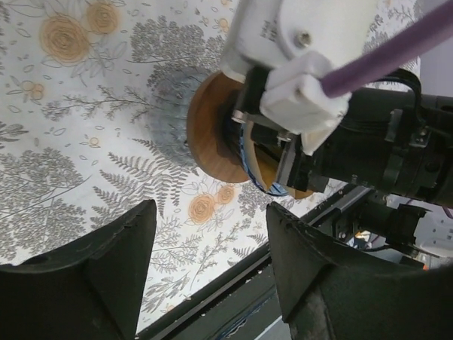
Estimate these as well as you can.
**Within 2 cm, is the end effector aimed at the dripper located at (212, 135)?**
No

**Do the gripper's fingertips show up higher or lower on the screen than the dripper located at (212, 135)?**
In the camera image, the gripper's fingertips appear lower than the dripper located at (212, 135).

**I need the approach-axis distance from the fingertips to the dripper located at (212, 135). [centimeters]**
The dripper located at (212, 135): 9.1 cm.

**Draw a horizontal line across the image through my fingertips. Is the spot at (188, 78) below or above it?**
In the image, the spot at (188, 78) is above the fingertips.

